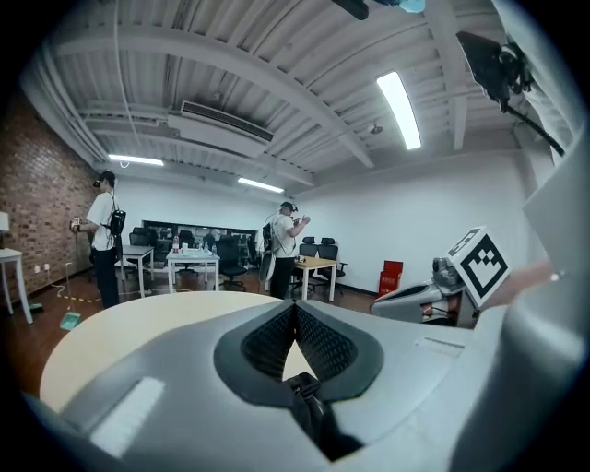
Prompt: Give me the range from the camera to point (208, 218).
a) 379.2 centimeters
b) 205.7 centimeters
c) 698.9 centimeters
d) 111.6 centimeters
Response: a) 379.2 centimeters

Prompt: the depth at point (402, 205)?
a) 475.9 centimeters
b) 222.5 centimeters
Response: b) 222.5 centimeters

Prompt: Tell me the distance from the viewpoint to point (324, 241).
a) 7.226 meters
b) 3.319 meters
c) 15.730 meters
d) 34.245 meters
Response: b) 3.319 meters

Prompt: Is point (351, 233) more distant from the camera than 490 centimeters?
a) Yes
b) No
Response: b) No

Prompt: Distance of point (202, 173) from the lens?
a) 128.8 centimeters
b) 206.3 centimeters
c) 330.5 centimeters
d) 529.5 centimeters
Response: c) 330.5 centimeters

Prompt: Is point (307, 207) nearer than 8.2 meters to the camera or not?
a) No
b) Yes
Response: b) Yes

